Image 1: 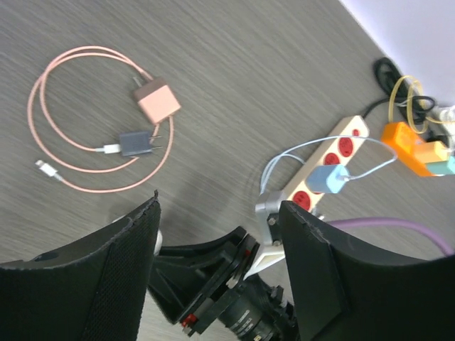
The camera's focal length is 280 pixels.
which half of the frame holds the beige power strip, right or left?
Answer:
right
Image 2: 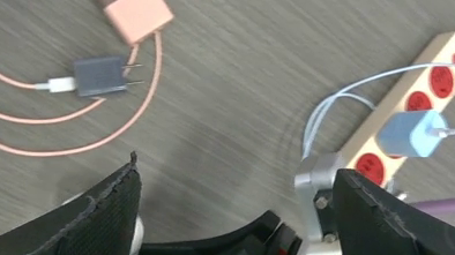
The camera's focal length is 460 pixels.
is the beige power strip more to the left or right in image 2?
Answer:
right
